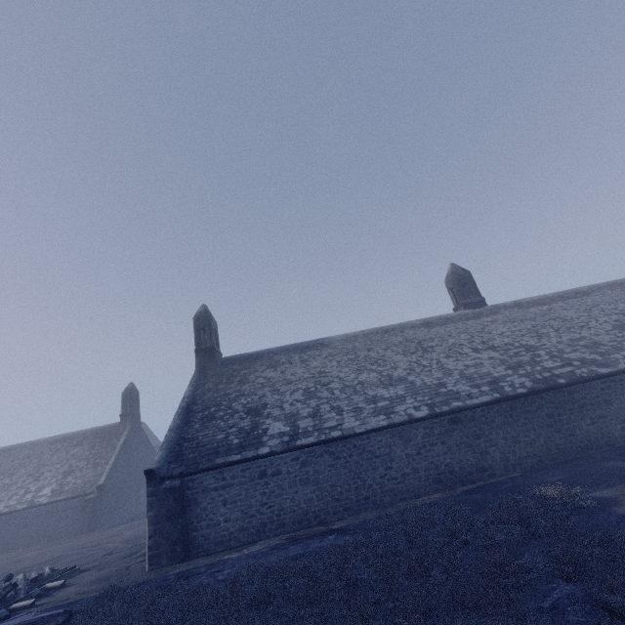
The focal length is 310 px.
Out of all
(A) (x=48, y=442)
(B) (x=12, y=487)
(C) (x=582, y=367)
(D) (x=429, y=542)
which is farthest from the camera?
(A) (x=48, y=442)

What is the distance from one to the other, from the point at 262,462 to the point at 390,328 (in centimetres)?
1268

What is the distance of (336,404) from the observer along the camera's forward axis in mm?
14766

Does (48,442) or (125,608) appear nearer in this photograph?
(125,608)

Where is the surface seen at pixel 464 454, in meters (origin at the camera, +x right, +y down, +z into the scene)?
(6.28, 5.88, 12.93)

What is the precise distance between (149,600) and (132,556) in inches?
342

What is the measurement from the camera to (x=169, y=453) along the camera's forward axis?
43.2ft

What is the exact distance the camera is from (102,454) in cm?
2970

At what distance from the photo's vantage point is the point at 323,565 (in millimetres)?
7270

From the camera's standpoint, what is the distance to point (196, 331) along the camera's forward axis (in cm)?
2059

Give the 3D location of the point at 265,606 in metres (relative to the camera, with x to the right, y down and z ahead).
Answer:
(-0.90, 5.57, 5.91)

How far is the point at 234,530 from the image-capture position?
11727 mm

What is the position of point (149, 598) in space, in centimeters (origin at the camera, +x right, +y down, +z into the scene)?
(-378, 665, 727)

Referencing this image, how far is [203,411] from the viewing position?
1566cm

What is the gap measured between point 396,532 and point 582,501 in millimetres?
4690

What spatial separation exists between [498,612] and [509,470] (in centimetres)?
1072

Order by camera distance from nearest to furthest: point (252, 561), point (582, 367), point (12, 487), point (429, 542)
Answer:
point (429, 542), point (252, 561), point (582, 367), point (12, 487)

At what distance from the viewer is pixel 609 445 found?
43.3 feet

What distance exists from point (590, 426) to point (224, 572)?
15442mm

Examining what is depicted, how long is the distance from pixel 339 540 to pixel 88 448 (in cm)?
3178

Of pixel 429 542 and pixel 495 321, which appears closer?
pixel 429 542

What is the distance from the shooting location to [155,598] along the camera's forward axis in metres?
7.28

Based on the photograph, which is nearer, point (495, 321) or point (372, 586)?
point (372, 586)
